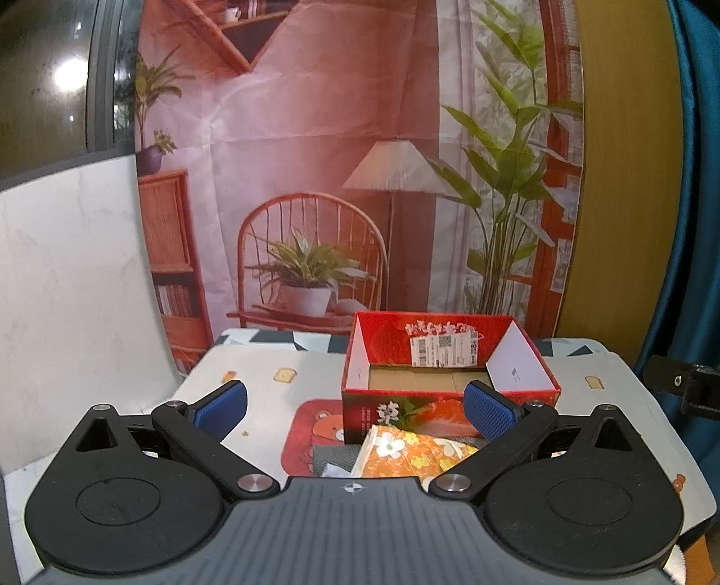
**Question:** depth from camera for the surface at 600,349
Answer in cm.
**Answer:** 68.0 cm

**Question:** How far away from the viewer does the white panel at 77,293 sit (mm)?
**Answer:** 886 mm

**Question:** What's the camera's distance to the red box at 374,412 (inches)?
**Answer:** 16.6 in

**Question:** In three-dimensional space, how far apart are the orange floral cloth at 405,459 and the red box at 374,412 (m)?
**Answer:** 0.089 m

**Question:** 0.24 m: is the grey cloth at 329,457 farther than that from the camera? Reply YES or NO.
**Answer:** YES

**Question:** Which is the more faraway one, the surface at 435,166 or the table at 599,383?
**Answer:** the surface at 435,166

